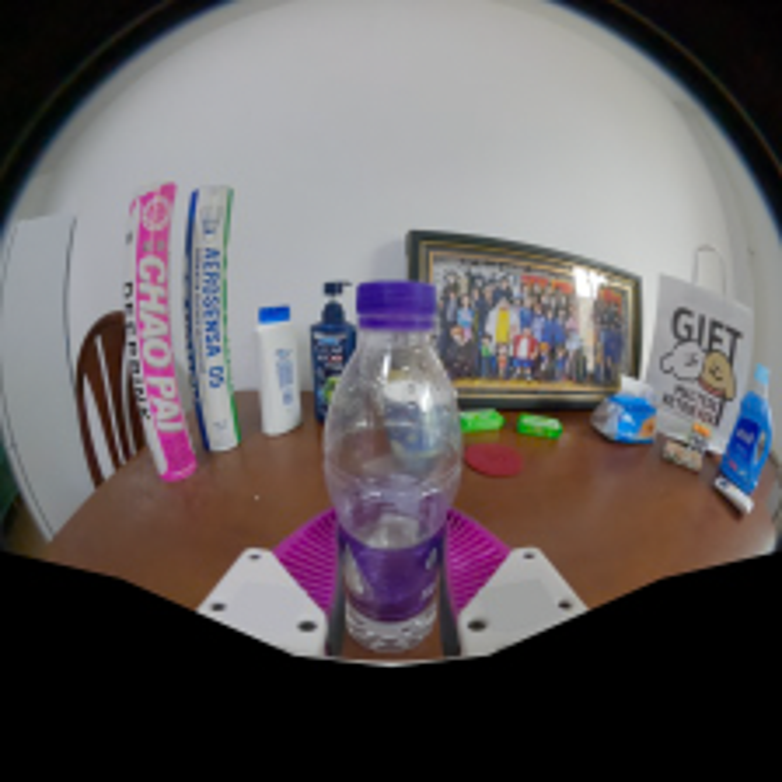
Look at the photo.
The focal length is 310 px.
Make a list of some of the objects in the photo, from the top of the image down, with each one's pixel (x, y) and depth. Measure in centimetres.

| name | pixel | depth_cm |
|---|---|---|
| pink shuttlecock tube | [148, 284] | 24.5 |
| framed group photo | [528, 326] | 57.2 |
| white bottle | [274, 336] | 42.2 |
| blue bottle | [333, 340] | 46.2 |
| blue tissue pack | [623, 417] | 43.7 |
| green packet | [480, 420] | 50.9 |
| green packet | [546, 427] | 47.9 |
| red round coaster | [493, 459] | 42.3 |

